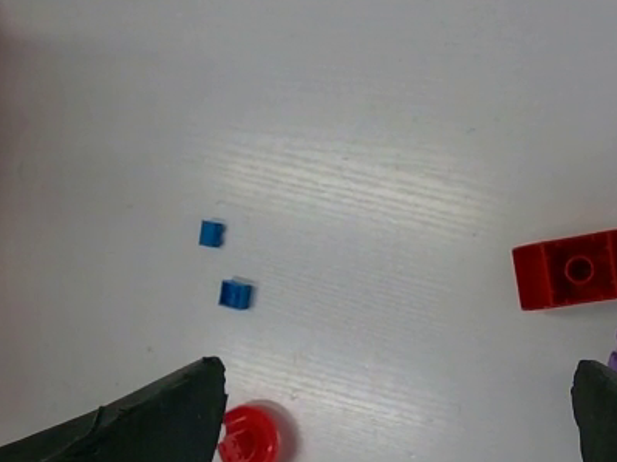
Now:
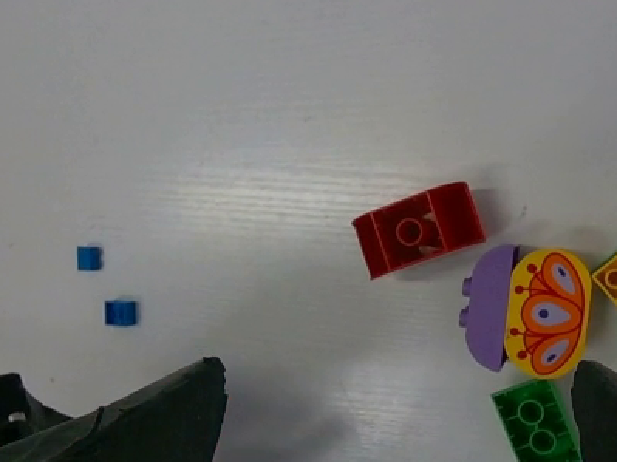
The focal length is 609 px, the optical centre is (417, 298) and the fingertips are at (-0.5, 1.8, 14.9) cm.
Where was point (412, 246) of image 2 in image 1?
[579, 285]
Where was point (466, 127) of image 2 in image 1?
out of view
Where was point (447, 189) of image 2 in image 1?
out of view
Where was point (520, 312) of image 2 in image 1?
out of view
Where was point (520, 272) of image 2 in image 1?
out of view
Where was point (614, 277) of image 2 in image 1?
out of view
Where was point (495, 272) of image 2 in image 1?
out of view
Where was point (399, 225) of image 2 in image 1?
[569, 261]
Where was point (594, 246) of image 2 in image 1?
out of view
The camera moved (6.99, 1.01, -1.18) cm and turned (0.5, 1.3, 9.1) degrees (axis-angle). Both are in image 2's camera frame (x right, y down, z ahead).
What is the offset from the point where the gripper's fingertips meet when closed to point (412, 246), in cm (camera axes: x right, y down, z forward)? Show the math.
Same point in image 1: (579, 285)
Lens distortion: small
Corrected for the turn = (579, 285) rotated by (-0.5, -1.3, -9.1) degrees = (561, 266)
Parallax in x = 561 - 412 = 149 px
Pixels from centre = 561 - 417 = 144 px
Depth = (focal length · move right - pixels from centre · move ahead) / parallax = (609 · 6.99 - 144 · (-1.18)) / 149 = (4256.91 - (-169.92)) / 149 = 4426.83 / 149 = 29.7 cm
Right of the camera = (x - centre x) · depth / focal length = (412 - 417) · 29.7 / 609 = -0.2 cm
Down from the camera = (y - centre y) · depth / focal length = (246 - 298) · 29.7 / 609 = -2.5 cm
From the fingertips = (right, down, depth) - fingertips = (-0.2, -2.5, 29.7) - (-0.5, 1.8, 14.9) = (0.3, -4.3, 14.8) cm
Would closing now pinch that exact spot? no
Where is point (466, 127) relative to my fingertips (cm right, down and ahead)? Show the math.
Same point in image 1: out of view, so can't triangulate
Estimated depth ≈ 32.5 cm
Right of the camera = (x - centre x) · depth / focal length = (466 - 417) · 32.5 / 609 = 2.6 cm
Down from the camera = (y - centre y) · depth / focal length = (127 - 298) · 32.5 / 609 = -9.1 cm
From the fingertips = (right, down, depth) - fingertips = (2.6, -9.1, 32.5) - (-0.5, 1.8, 14.9) = (3.1, -10.9, 17.6) cm
Would closing now pinch that exact spot? no
